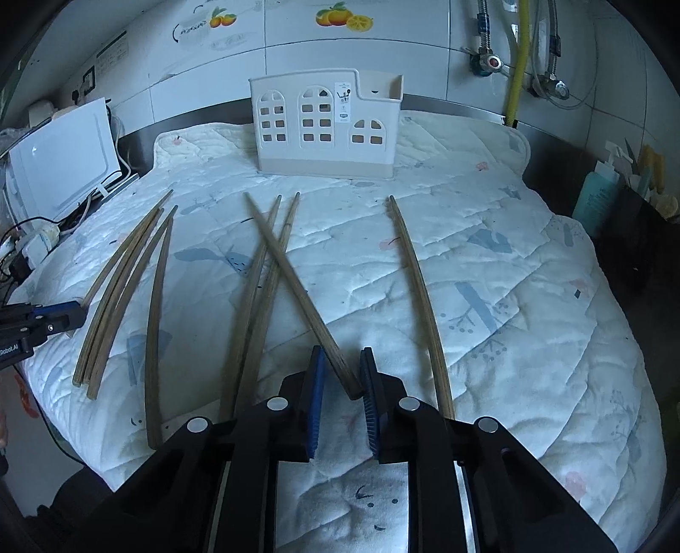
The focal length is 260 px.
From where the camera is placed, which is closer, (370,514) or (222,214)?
(370,514)

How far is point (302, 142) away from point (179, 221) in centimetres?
17.5

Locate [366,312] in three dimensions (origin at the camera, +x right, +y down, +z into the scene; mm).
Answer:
(15, 13, 149)

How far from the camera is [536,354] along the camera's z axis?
0.395 feet

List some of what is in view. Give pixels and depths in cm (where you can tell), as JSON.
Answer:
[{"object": "white appliance", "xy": [63, 166]}, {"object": "crossing chopstick", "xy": [293, 276], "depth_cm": 17.1}, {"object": "teal bottle", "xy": [595, 195]}]

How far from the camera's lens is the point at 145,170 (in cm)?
51.1

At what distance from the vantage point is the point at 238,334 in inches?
5.36

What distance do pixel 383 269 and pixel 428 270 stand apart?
0.032m

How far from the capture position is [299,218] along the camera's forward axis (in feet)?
0.758

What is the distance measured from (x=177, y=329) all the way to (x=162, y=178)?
410 millimetres

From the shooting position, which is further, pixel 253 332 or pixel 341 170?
pixel 341 170

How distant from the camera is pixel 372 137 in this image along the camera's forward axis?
27.0 centimetres

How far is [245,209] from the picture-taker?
0.249 metres

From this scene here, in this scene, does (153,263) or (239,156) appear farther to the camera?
(239,156)

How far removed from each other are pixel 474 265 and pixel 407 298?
2.71 inches

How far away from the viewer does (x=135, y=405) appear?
100 millimetres

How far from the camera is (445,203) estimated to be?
258 millimetres

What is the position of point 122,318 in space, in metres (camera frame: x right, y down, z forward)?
(-0.161, 0.022, 0.144)
